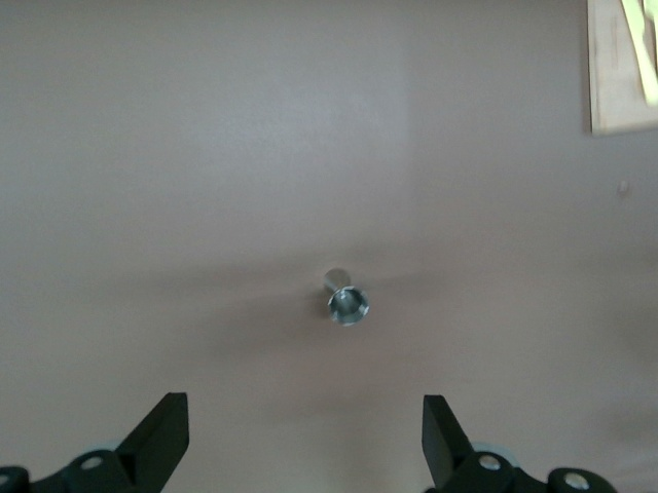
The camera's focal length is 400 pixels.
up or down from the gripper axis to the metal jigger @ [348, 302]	Down
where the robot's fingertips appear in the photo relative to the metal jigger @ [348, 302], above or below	Below
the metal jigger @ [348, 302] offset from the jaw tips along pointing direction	0.348 meters
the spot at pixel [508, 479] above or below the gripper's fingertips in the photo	Below
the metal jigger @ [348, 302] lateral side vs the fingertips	Right
